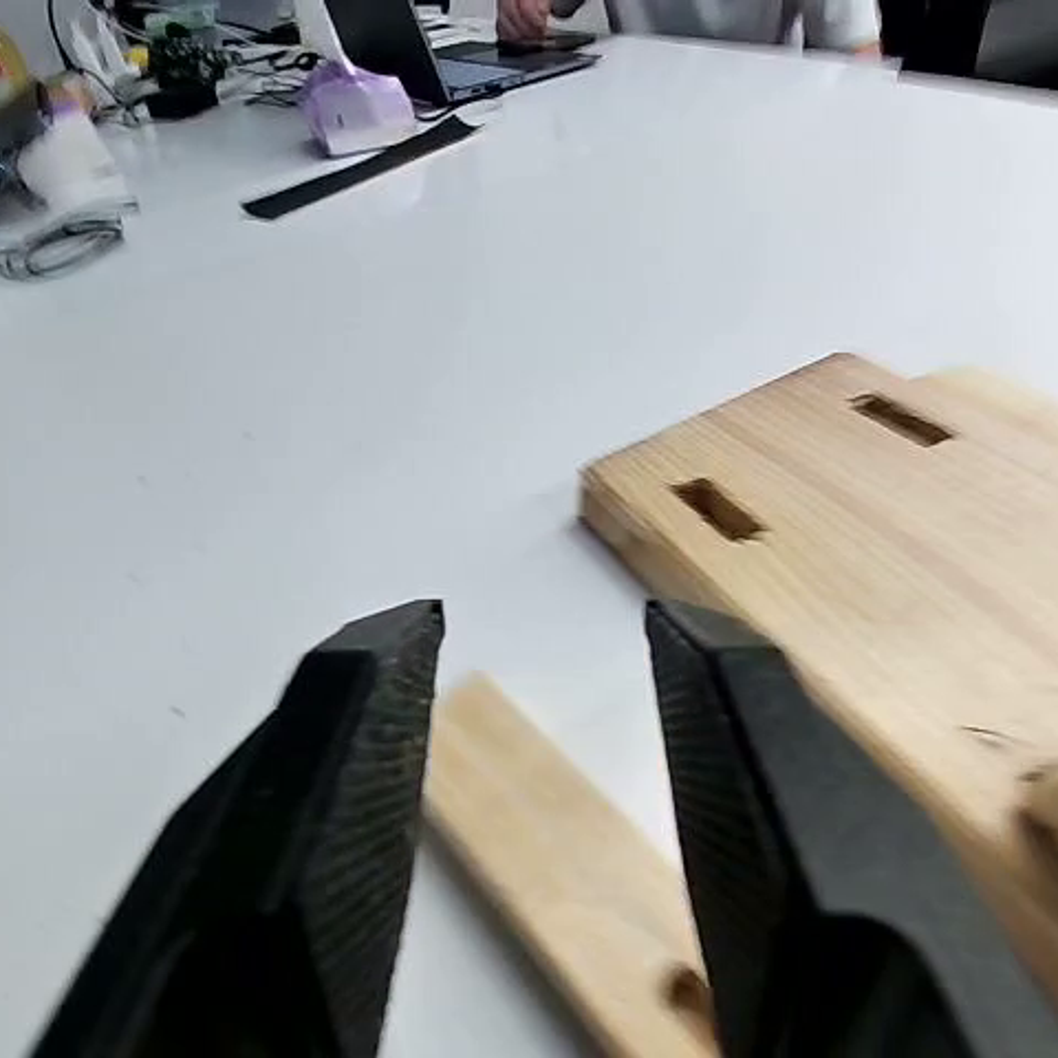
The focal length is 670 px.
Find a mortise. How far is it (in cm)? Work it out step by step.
Location: (871, 406)
Endpoints: (855, 397), (942, 440)
Span in the image = sqrt((942 - 855)**2 + (440 - 397)**2) = 97 px
Physical span ~ 3.7 cm
Distance from the camera = focal length * physical span / span in the image = 670 * 3.7 / 97 = 25.6 cm
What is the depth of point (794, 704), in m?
0.067
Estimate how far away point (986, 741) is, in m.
0.168
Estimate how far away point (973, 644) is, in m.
0.188
